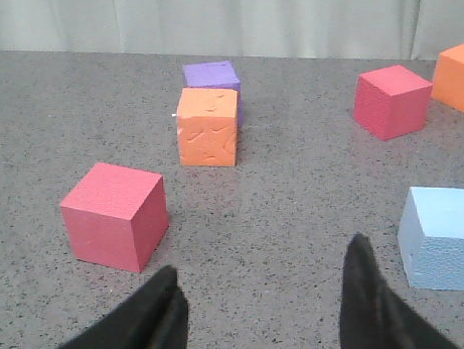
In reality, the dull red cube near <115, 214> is 9.6 centimetres wide.
